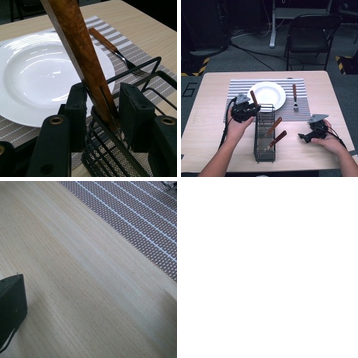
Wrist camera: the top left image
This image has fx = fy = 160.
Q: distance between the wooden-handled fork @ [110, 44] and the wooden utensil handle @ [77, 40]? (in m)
It's about 0.316 metres.

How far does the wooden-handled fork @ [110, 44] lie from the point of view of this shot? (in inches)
14.3 inches from the camera.

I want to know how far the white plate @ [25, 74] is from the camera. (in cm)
Roughly 28.4 centimetres.

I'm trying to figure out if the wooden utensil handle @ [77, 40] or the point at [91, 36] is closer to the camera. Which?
The wooden utensil handle @ [77, 40] is in front.

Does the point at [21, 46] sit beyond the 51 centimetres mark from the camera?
no

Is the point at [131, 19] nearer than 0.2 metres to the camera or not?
no

